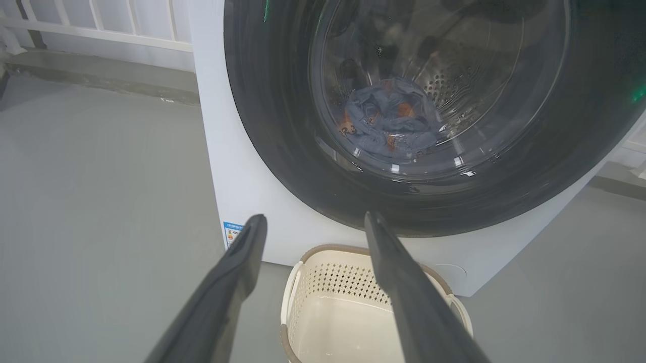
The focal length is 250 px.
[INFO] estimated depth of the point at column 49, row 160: 72.0 cm
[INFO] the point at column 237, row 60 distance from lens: 27.0 cm
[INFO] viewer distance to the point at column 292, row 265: 54.9 cm
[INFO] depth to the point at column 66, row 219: 57.8 cm
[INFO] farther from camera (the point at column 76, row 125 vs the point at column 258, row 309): the point at column 76, row 125
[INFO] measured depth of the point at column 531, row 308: 54.4 cm
